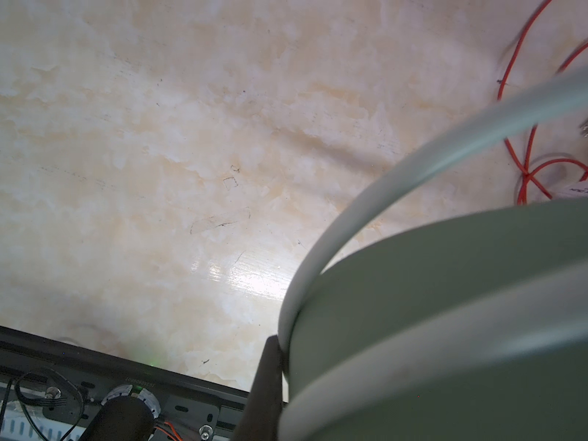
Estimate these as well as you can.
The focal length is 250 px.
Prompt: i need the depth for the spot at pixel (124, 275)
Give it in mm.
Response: about 275 millimeters

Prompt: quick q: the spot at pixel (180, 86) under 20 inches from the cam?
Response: yep

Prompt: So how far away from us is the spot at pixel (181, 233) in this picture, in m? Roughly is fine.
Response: about 0.27 meters

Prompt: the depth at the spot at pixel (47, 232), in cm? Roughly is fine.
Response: about 26 centimeters

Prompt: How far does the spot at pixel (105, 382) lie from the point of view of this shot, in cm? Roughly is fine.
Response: about 29 centimeters

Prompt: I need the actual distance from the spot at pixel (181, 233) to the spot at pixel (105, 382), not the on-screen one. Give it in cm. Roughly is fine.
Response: about 19 centimeters

